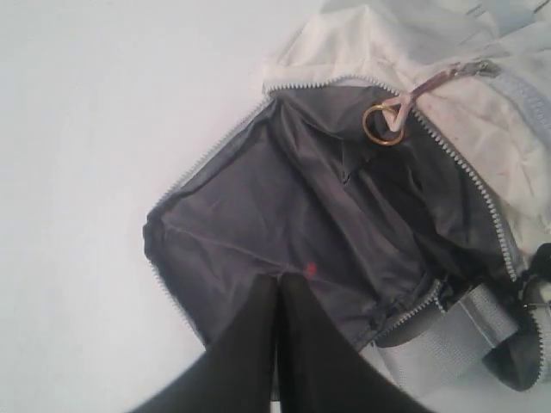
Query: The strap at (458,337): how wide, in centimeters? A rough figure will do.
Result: Approx. 5 cm.
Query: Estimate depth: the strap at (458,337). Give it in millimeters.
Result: Approx. 292 mm.
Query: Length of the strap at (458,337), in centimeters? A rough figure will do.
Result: Approx. 9 cm.
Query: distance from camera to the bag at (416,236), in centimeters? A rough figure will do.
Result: Approx. 32 cm.
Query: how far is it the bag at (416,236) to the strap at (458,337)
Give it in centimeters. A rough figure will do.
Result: Approx. 7 cm.
